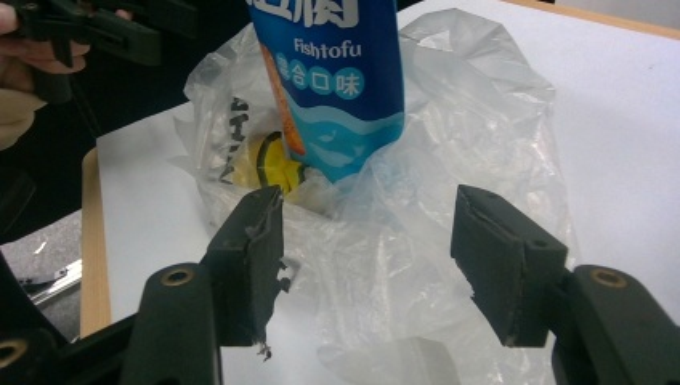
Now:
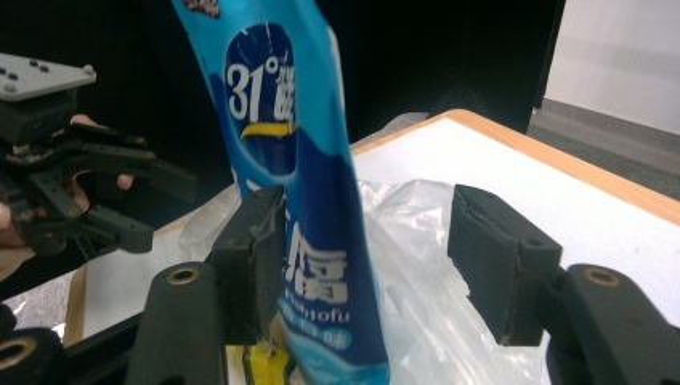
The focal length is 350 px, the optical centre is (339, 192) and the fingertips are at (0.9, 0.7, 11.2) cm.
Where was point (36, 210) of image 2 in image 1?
[41, 4]
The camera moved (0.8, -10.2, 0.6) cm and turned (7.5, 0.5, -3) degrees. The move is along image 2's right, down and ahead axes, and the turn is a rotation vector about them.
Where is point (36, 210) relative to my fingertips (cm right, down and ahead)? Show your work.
In image 1: (41, 4)
Lens distortion: small
With the camera's turn undone = (41, 4) rotated by (-7.5, -0.5, 3) degrees = (63, 44)
Shift in y = 44 - 210 = -166 px
Pixels from centre = 44 - 192 = -148 px
Depth = (focal length · move down - pixels from centre · move ahead) / shift = (350 · (-10.2) - (-148) · 0.6) / (-166) = (-3570 - (-88.8)) / (-166) = -3481.2 / (-166) = 21.0 cm
Right of the camera ≈ -18.4 cm
Down from the camera ≈ 1.1 cm
Offset = (right, down, depth) - fingertips = (-18.4, 1.1, 21.0) - (0.9, 0.7, 11.2) = (-19.3, 0.4, 9.8) cm
If I closed now, would that point be between the fingertips? no
